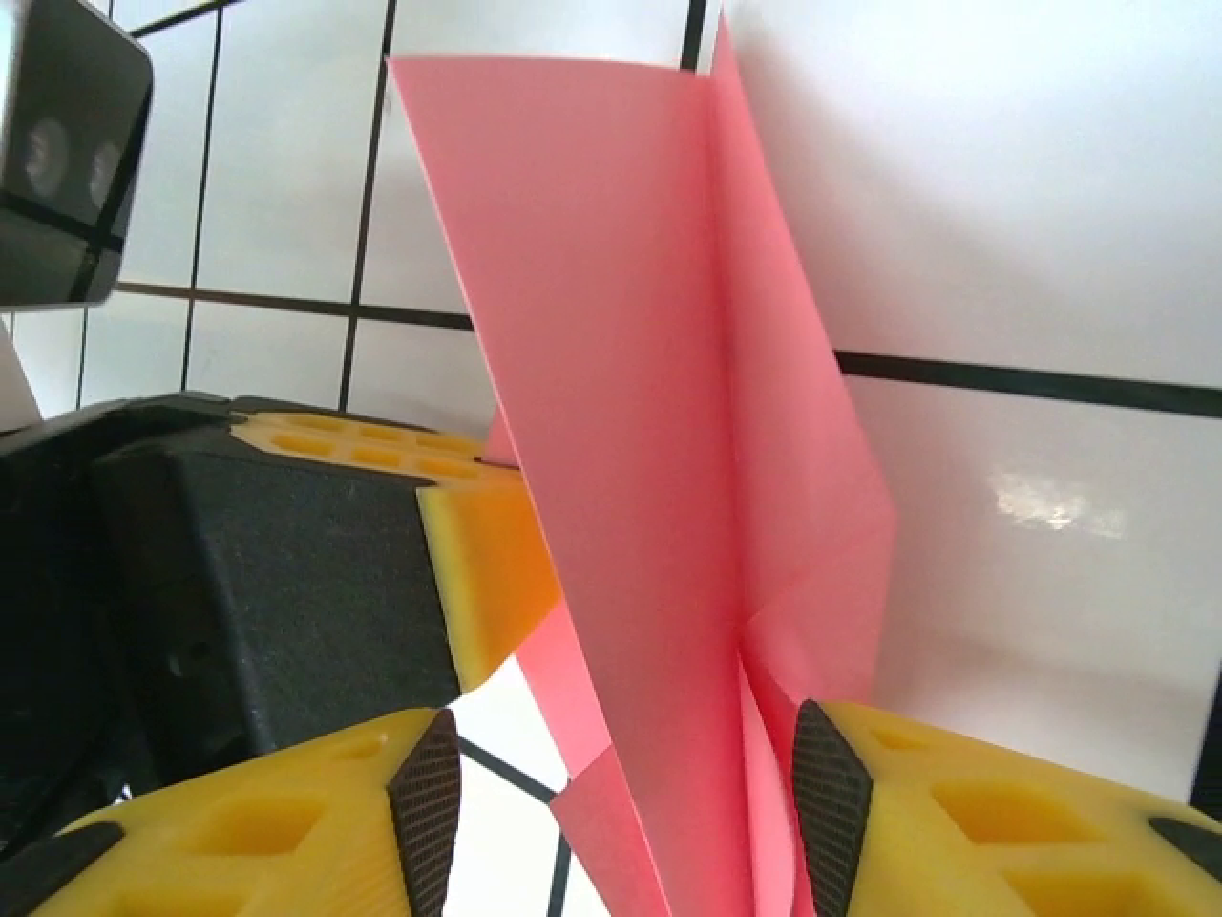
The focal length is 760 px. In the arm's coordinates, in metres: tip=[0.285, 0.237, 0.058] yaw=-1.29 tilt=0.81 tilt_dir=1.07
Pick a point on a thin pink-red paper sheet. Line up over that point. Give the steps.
Thin pink-red paper sheet: at (680, 428)
Where the gripper would land: (779, 683)
Gap right in the picture: about -0.008 m
Gap up in the picture: about 0.043 m
Picture right, in the arm's axes = (cos(yaw), sin(yaw)) = (cos(-1.29), sin(-1.29)) = (0.277, -0.961)
Picture up, in the arm's axes = (-sin(yaw), cos(yaw)) = (0.961, 0.277)
Move = gap right * picture right + gap up * picture up = -0.008 * (0.277, -0.961) + 0.043 * (0.961, 0.277) = (0.039, 0.020) m
Target = tip + move = (0.285, 0.237) + (0.039, 0.020) = (0.324, 0.257) m
Length of the move = sqrt(0.039^2 + 0.020^2) = 0.044 m
Lined up before moving (within 0.02 m)? 0.044 >= 0.02, so no
